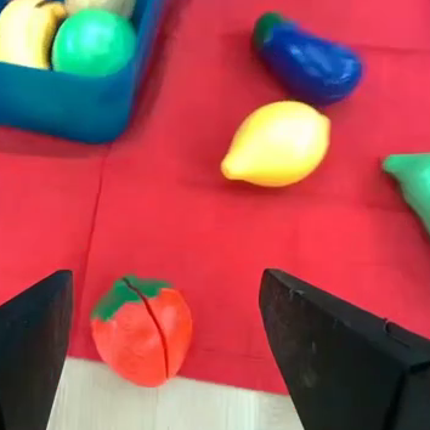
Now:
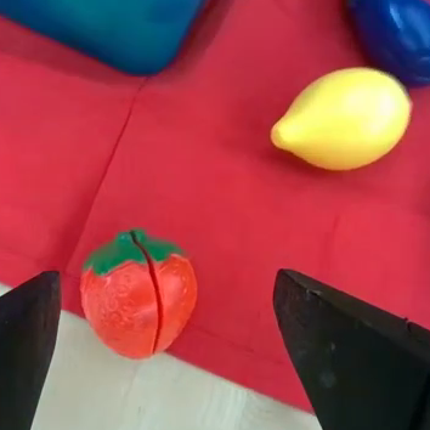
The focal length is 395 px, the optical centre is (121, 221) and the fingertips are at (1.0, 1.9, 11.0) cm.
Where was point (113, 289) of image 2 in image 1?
[119, 329]
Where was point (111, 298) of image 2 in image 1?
[119, 337]
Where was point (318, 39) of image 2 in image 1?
[242, 81]
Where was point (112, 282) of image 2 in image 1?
[117, 323]
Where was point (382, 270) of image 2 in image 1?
[344, 259]
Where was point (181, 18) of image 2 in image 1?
[125, 95]
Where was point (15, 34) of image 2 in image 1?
out of view
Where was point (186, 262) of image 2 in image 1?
[176, 293]
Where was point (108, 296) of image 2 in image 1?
[117, 336]
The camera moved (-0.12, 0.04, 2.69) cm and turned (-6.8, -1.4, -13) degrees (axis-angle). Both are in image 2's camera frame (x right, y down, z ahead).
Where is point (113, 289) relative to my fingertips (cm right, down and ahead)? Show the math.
In image 1: (119, 329)
Lens distortion: small
With the camera's turn undone = (119, 329) rotated by (6.8, 1.4, 13) degrees = (110, 278)
Parallax in y = 278 − 289 = -11 px
Pixels from centre = 278 − 221 = 57 px
Depth = (focal length × move down − pixels from centre × move ahead) ÷ parallax = (395 × 0.04 − 57 × 2.69) ÷ (-11) = (15.8 − 153.33) ÷ (-11) = -137.53 ÷ (-11) = 12.5 cm
Right of the camera = (x − centre x) × depth ÷ focal length = (113 − 121) × 12.5 ÷ 395 = -0.3 cm
Down from the camera = (y − centre y) × depth ÷ focal length = (289 − 221) × 12.5 ÷ 395 = 2.2 cm
Offset = (right, down, depth) − fingertips = (-0.3, 2.2, 12.5) − (1.0, 1.9, 11.0) = (-1.3, 0.3, 1.5) cm
Would the fingertips close on that exact spot? maybe
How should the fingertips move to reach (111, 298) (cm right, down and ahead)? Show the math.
In image 1: (119, 337)
Lens distortion: small
With the camera's turn undone = (119, 337) rotated by (6.8, 1.4, 13) degrees = (108, 286)
Parallax in y = 286 − 298 = -12 px
Pixels from centre = 286 − 221 = 65 px
Depth = (focal length × move down − pixels from centre × move ahead) ÷ parallax = (395 × 0.04 − 65 × 2.69) ÷ (-12) = (15.8 − 174.85) ÷ (-12) = -159.05 ÷ (-12) = 13.3 cm
Right of the camera = (x − centre x) × depth ÷ focal length = (111 − 121) × 13.3 ÷ 395 = -0.3 cm
Down from the camera = (y − centre y) × depth ÷ focal length = (298 − 221) × 13.3 ÷ 395 = 2.6 cm
Offset = (right, down, depth) − fingertips = (-0.3, 2.6, 13.3) − (1.0, 1.9, 11.0) = (-1.3, 0.7, 2.3) cm
Would the fingertips close on that exact spot? no
